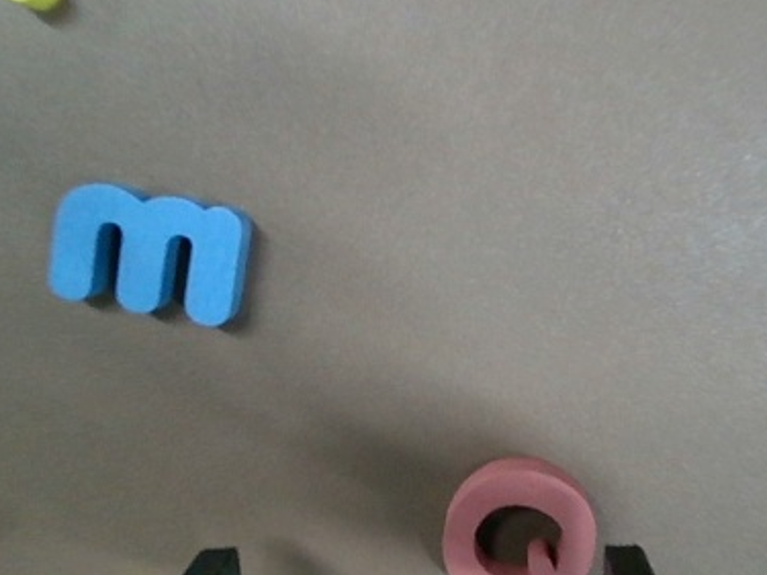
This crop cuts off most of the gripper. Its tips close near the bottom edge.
Calculate the end-effector-frame translation, excluding approach, that aligns the gripper with the blue letter near [154, 224]. Reply in plain English.
Relative to where the gripper currently aims, the blue letter near [154, 224] lies 5.2 cm left and 7.2 cm up.
How far does the camera sit from the blue letter near [154, 224]? Reply in plain English.
As far as I can tell, the blue letter near [154, 224] is 15.5 cm from the camera.
